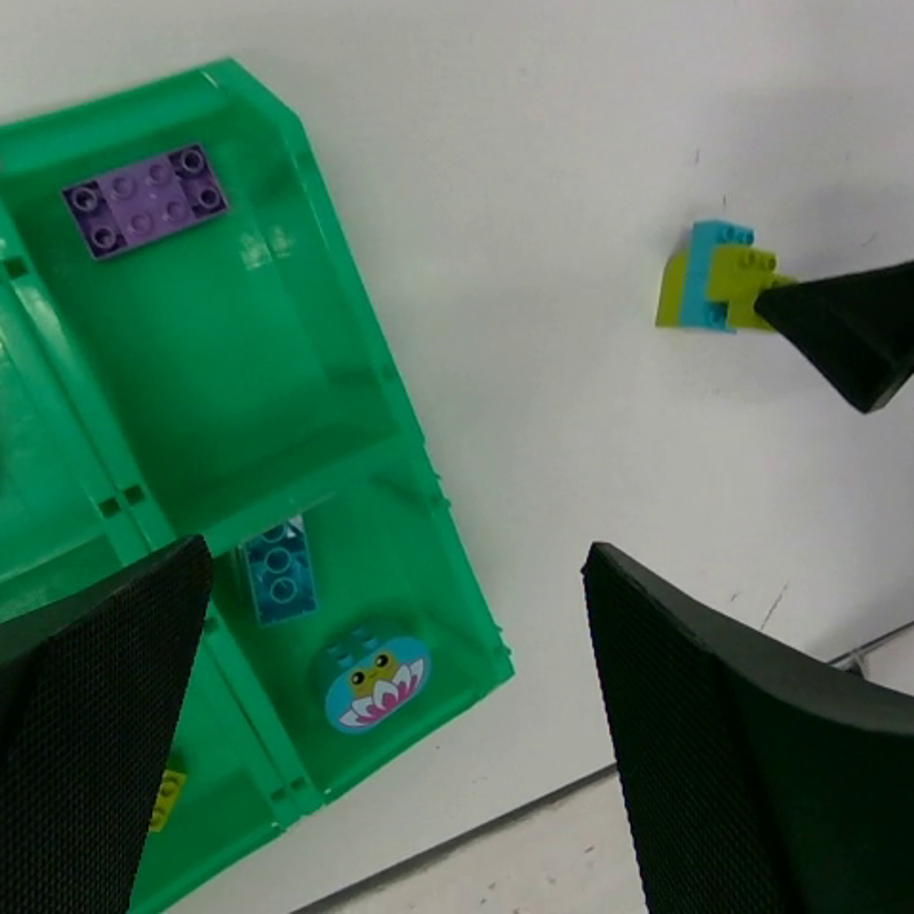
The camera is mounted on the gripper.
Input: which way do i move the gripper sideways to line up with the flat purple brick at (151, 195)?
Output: left
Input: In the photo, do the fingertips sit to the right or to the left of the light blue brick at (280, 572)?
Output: right
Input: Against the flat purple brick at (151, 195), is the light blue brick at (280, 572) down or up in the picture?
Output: down
